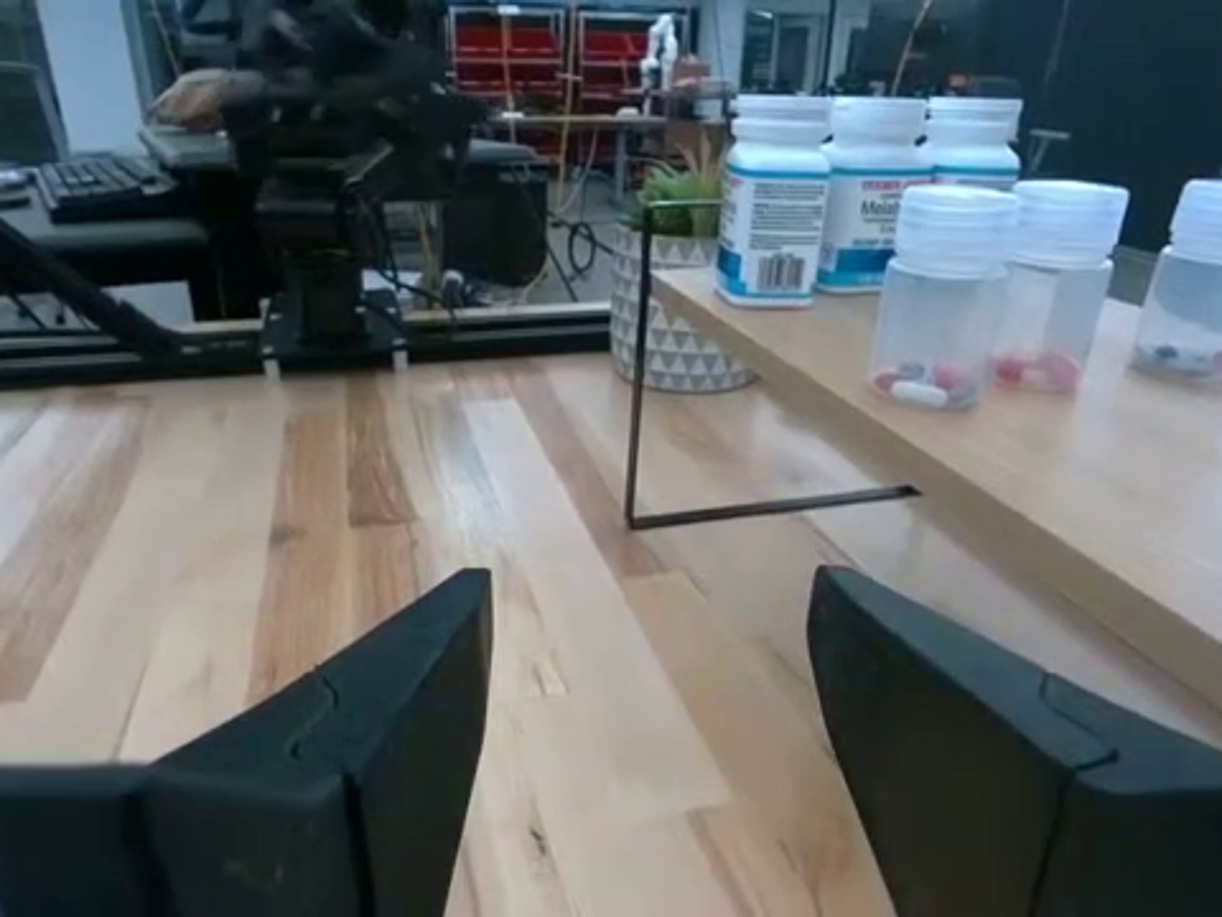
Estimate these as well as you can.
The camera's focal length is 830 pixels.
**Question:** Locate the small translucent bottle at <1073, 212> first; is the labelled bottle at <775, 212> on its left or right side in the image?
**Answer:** left

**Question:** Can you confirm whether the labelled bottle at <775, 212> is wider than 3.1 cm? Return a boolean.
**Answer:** true

